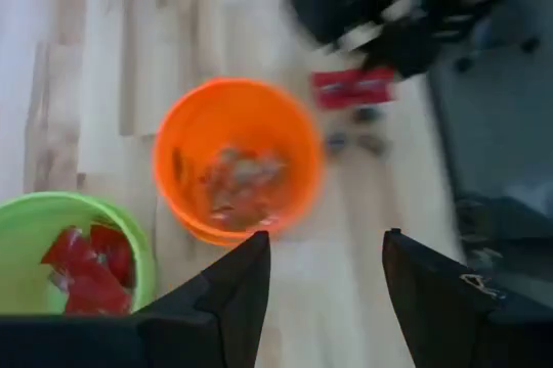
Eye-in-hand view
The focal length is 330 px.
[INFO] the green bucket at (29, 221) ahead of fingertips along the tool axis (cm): 15.9
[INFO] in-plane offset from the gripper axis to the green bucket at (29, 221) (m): 0.243 left and 0.069 down
